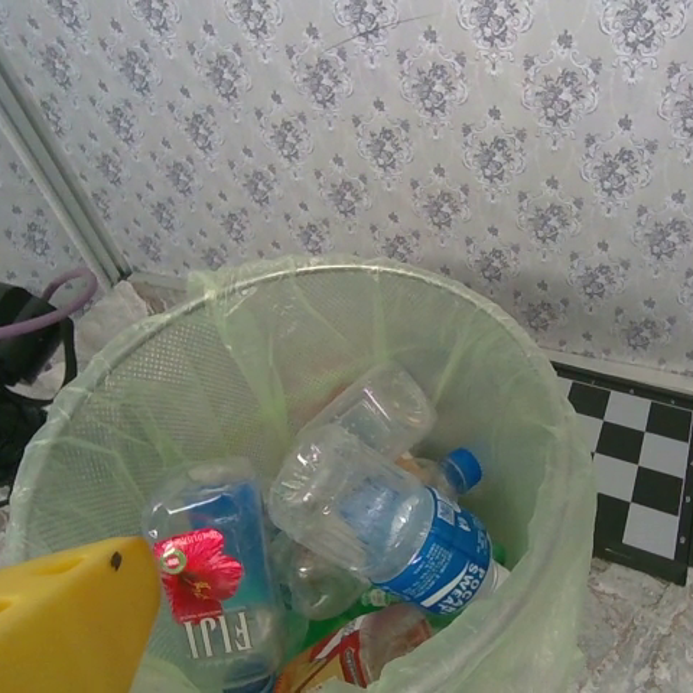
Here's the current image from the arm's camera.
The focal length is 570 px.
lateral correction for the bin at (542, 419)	right
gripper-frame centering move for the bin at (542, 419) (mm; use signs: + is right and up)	55, -77
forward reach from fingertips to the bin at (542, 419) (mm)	164
